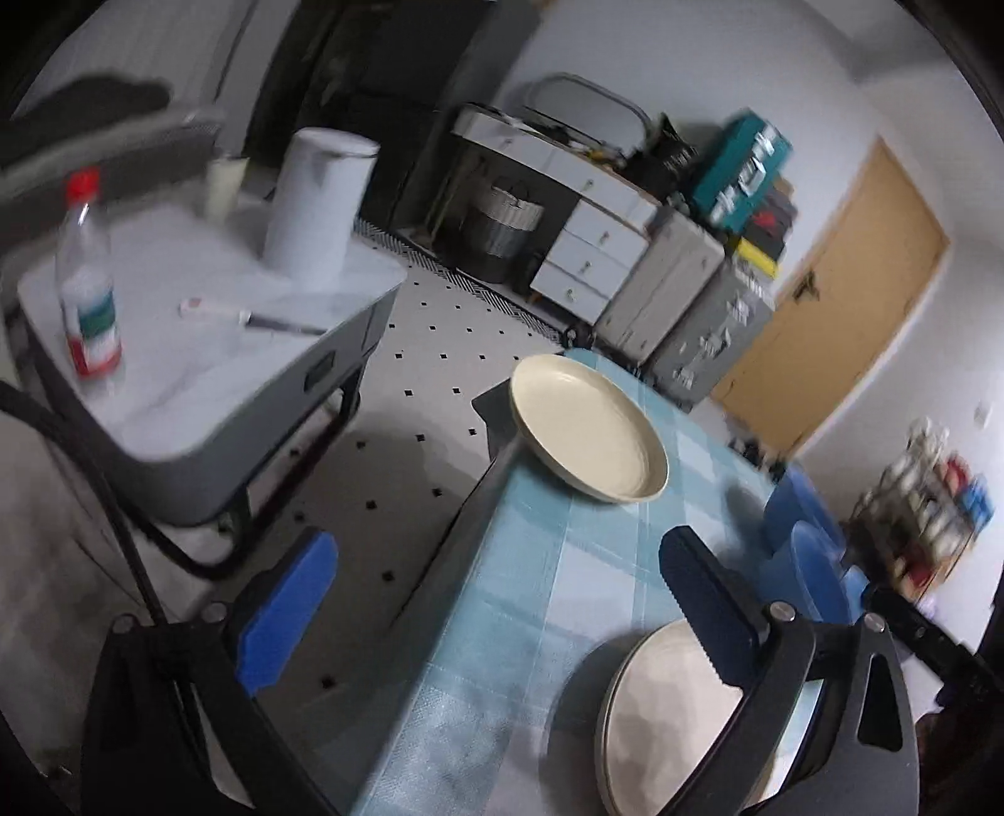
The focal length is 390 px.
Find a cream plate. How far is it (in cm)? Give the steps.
Pixel: (580, 423)
Opposite edges: (520, 363), (654, 497)
Apparent size = √((654 − 520)² + (497 − 363)²) = 190 px
Physical size ≈ 19.0 cm
Depth = focal length × physical size ÷ apparent size = 390 × 19.0 ÷ 190 = 39.0 cm
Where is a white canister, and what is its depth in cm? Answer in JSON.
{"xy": [325, 166], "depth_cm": 39.2}
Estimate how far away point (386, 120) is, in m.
1.320
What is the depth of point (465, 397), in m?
1.067
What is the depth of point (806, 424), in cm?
200.4
